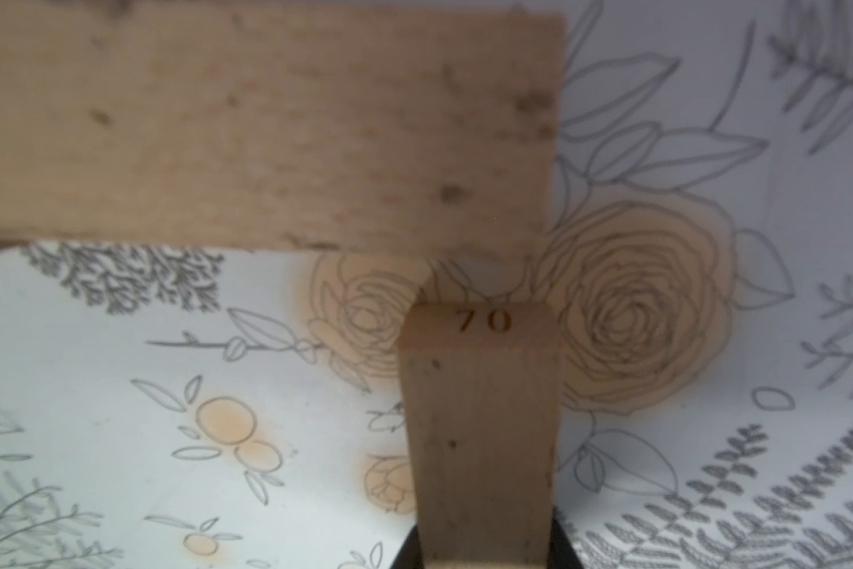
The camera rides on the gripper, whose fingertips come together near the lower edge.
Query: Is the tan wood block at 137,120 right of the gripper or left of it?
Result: Left.
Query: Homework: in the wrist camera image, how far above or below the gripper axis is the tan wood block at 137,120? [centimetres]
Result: Up: 8.7 cm.
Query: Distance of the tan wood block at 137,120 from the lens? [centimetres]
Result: 4.5 cm.
